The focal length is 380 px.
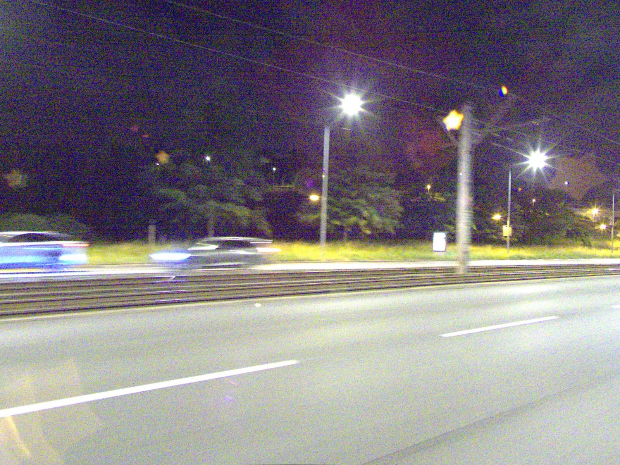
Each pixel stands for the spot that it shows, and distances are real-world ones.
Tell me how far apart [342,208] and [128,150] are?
92.5 feet

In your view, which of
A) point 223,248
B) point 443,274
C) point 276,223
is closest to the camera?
point 443,274

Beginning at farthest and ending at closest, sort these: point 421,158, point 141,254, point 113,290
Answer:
1. point 421,158
2. point 141,254
3. point 113,290

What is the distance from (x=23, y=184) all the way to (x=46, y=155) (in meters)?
29.7

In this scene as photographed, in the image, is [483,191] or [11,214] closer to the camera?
[11,214]

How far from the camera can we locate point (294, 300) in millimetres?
7795

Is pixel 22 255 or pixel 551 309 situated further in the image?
pixel 22 255

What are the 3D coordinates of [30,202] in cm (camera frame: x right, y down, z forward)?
(-2749, -279, 3627)

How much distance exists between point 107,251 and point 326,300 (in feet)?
68.4

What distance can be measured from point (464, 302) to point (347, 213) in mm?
32175

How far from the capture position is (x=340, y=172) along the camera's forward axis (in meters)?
38.6

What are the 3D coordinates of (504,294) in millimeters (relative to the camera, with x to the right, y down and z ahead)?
(4784, 1472, 9624)

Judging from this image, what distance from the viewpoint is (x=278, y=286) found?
10831 mm

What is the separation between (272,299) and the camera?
25.4ft

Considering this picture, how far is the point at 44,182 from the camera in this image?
126 feet

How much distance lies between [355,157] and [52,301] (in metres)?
36.8

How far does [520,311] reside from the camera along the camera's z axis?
7586 millimetres

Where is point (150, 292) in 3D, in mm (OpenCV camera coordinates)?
(-3806, 1382, 8917)

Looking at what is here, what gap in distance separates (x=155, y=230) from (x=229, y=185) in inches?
672

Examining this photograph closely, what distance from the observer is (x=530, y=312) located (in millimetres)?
7514

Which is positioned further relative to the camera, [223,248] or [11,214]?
[11,214]

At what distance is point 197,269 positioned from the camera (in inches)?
561

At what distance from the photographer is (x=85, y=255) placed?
15647mm
